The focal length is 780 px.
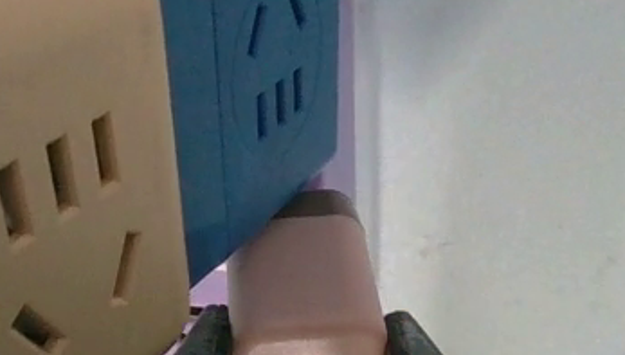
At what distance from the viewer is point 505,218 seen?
0.20 meters

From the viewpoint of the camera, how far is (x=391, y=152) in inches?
7.98

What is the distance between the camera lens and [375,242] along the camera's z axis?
216 mm

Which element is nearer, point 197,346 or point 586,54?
point 197,346

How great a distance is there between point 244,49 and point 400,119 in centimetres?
7.7

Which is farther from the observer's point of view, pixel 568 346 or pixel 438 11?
pixel 568 346

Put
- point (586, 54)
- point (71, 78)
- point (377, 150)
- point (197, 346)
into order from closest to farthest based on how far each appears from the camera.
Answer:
point (71, 78)
point (197, 346)
point (586, 54)
point (377, 150)

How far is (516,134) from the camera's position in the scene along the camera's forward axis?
19.2 centimetres

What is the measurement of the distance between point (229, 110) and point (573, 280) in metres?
0.12

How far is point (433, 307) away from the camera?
221 mm

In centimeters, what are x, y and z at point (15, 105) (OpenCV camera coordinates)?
(-3.0, -0.7, 7.9)

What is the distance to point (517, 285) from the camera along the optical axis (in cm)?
21.0

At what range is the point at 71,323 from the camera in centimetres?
9.1

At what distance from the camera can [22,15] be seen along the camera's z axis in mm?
81

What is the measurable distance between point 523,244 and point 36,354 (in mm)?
146

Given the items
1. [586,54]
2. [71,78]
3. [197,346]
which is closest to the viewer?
[71,78]

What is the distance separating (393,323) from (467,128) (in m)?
0.08

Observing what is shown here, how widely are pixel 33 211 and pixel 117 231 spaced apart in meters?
0.01

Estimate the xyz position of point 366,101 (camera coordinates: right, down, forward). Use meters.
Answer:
(0.014, -0.019, 0.199)

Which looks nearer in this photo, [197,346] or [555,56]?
[197,346]

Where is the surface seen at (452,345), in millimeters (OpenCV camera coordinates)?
(41, 49, 224)

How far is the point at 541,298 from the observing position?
8.26 inches

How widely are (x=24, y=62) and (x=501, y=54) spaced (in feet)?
0.42
